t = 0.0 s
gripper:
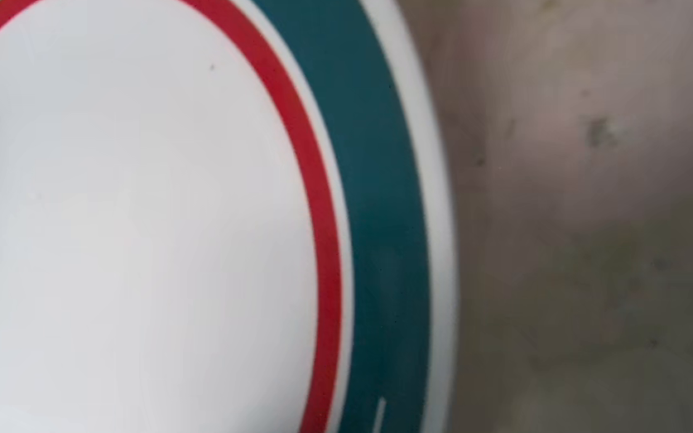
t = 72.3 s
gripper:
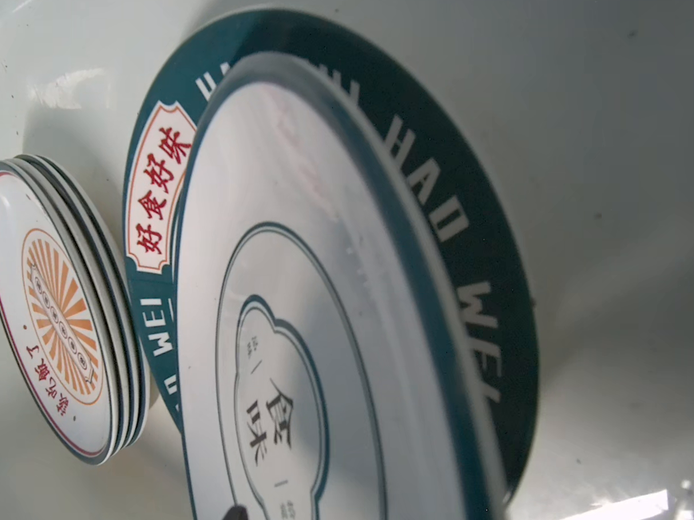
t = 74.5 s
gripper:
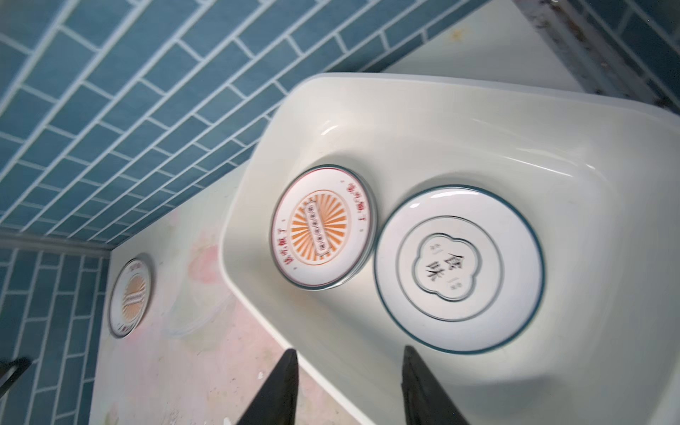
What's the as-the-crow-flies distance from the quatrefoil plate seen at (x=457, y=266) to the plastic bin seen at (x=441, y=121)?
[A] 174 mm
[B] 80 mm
[A] 174 mm
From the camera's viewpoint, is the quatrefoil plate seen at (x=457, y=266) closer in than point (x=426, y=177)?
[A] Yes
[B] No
[A] Yes
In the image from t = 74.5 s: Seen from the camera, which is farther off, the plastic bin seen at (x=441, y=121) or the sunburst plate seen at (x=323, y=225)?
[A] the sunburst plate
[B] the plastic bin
[A] the sunburst plate
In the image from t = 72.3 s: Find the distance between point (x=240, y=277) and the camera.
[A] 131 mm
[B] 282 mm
[A] 131 mm
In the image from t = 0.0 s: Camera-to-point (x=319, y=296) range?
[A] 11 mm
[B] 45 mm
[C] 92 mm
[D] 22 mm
[C] 92 mm
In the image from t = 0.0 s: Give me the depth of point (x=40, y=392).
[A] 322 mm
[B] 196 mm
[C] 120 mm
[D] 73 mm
[C] 120 mm
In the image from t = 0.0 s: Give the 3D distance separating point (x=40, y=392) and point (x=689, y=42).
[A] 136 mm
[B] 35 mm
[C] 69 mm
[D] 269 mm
[A] 136 mm
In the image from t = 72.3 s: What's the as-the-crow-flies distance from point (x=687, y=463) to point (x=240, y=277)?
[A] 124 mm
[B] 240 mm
[A] 124 mm
